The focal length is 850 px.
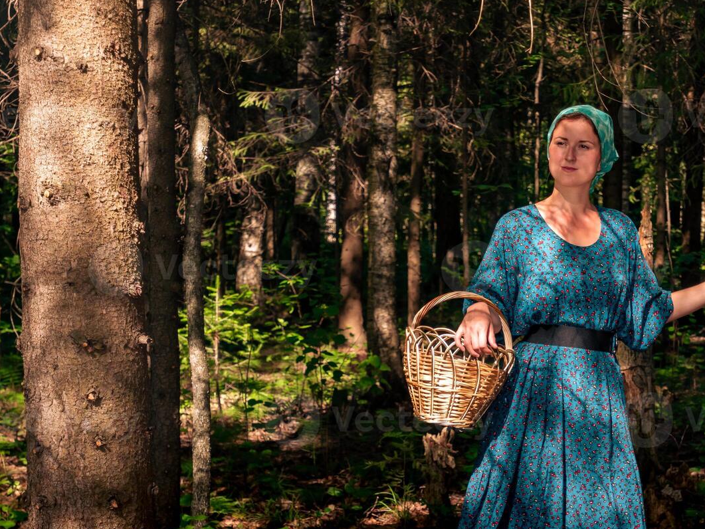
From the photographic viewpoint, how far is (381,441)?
293 inches

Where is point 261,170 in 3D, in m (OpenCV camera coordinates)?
(-1.06, -1.09, 9.90)

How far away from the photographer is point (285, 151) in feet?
34.4

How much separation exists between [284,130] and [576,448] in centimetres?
783

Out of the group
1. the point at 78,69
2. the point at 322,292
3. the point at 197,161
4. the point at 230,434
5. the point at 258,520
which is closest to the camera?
the point at 78,69

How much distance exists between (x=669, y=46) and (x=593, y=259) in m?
5.90

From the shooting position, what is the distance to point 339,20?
450 inches

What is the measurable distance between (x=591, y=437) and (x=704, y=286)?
809mm

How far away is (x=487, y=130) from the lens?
35.7 feet

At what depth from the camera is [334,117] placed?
416 inches

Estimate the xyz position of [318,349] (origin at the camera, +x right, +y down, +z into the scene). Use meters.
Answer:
(-0.33, 0.82, 8.26)

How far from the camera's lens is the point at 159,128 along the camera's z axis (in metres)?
4.93

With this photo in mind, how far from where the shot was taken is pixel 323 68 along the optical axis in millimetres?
11427

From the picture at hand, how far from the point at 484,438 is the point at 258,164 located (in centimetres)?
722

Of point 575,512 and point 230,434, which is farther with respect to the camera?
point 230,434

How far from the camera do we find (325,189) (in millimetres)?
12313

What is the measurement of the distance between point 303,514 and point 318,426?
7.80 ft

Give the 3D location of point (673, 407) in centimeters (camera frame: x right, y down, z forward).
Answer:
(345, 153, 919)

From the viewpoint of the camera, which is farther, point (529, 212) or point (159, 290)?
point (159, 290)

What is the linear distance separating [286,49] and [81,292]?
7698 millimetres

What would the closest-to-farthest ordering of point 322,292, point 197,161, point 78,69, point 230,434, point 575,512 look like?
point 78,69 → point 575,512 → point 197,161 → point 230,434 → point 322,292

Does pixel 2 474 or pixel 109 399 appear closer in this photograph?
pixel 109 399

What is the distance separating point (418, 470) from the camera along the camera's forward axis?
657 cm
